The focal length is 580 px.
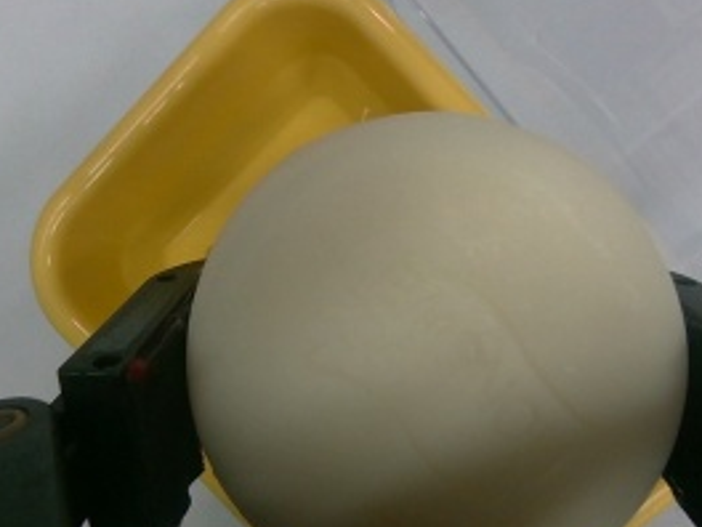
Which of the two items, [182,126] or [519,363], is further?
[182,126]

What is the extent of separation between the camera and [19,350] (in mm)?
162

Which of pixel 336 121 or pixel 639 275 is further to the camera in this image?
pixel 336 121

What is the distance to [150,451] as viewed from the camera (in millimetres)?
69

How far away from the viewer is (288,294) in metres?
0.066

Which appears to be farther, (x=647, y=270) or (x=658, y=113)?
(x=658, y=113)

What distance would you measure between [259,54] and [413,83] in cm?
3.2

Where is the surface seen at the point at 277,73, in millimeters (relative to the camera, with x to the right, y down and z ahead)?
(-16, -41, 126)

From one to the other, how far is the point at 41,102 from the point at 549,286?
0.484 feet

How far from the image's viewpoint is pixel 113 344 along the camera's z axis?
71mm

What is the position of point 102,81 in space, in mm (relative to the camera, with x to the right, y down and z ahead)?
(-65, -48, 154)

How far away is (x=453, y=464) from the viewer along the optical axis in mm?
64

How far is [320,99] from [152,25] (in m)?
0.053

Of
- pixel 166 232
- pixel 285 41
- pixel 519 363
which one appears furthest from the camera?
pixel 166 232

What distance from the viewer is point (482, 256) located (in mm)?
63

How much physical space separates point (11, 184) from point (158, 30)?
5.8 centimetres

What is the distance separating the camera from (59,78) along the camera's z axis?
15.6 cm

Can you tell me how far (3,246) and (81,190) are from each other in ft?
0.207

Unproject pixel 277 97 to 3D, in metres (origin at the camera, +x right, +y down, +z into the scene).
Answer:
(-0.016, -0.037, 0.131)

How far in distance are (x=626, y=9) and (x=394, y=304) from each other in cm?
11.4

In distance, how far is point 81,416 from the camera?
0.066 meters

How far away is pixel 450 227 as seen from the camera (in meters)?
0.064

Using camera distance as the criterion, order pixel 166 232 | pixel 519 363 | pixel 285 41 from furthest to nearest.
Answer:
pixel 166 232 → pixel 285 41 → pixel 519 363
